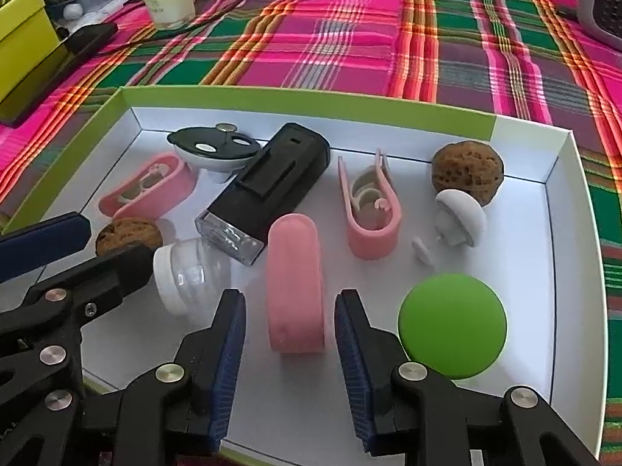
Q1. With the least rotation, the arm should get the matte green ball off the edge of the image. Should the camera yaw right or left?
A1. left

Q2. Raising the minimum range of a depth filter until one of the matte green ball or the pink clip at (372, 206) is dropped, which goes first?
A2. the matte green ball

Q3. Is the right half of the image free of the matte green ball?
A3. no

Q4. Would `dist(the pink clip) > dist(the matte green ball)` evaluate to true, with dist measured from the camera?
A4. yes

